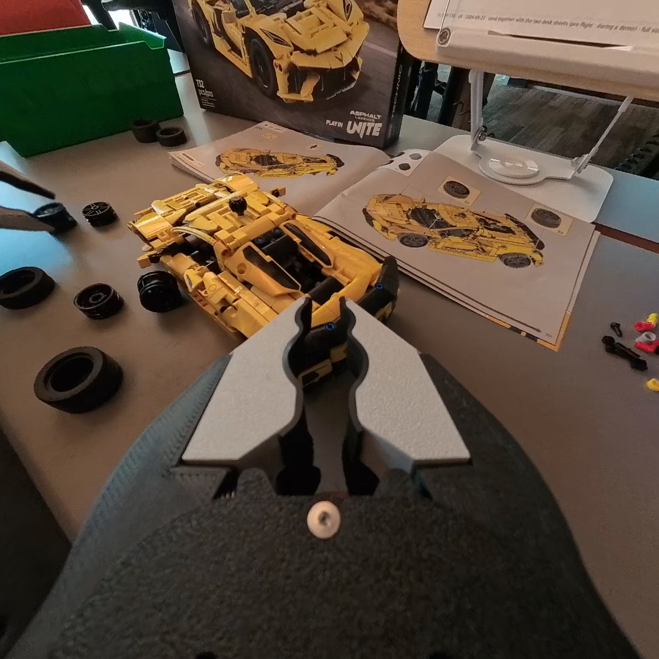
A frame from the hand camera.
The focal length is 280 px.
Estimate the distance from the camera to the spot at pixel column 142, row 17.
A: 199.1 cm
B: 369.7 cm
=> A
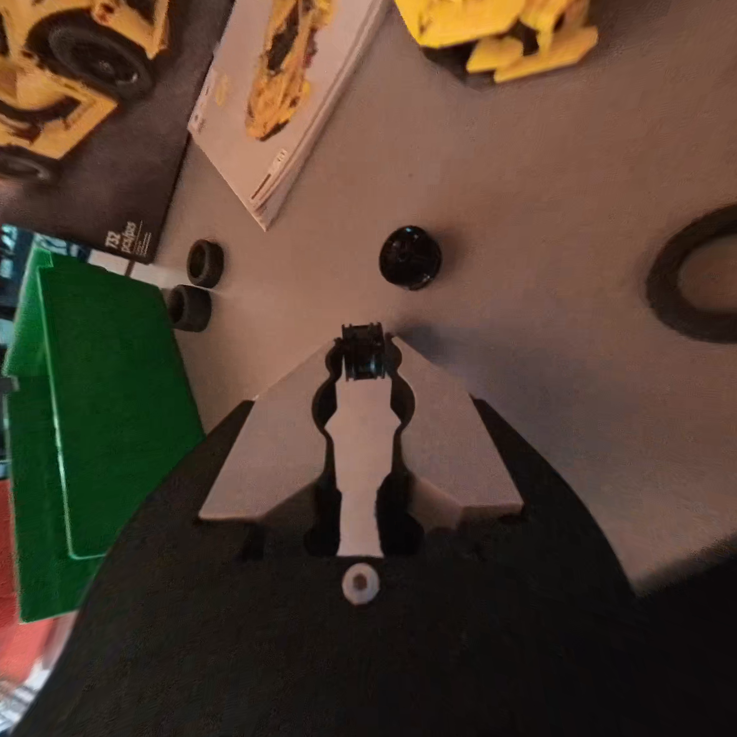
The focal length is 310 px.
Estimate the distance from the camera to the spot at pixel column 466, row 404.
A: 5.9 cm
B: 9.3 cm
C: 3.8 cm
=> B
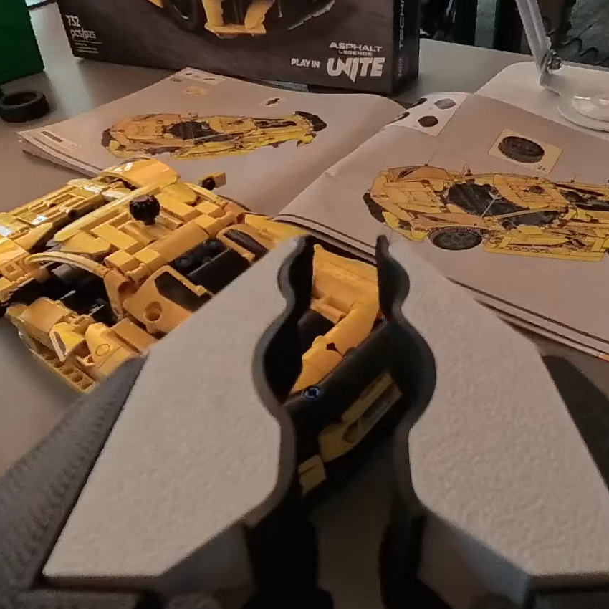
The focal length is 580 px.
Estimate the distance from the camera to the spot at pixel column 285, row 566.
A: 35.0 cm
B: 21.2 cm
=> B
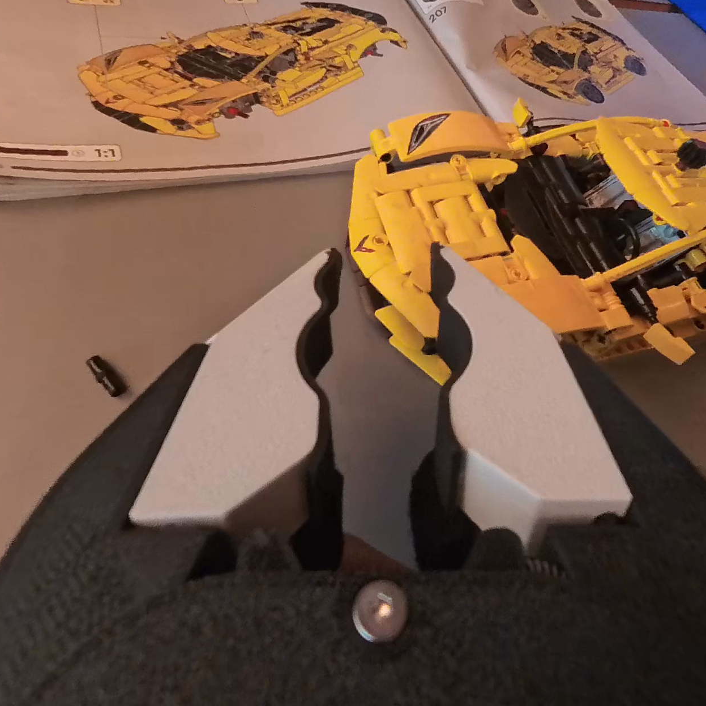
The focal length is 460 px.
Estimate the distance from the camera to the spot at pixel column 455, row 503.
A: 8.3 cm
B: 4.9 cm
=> A
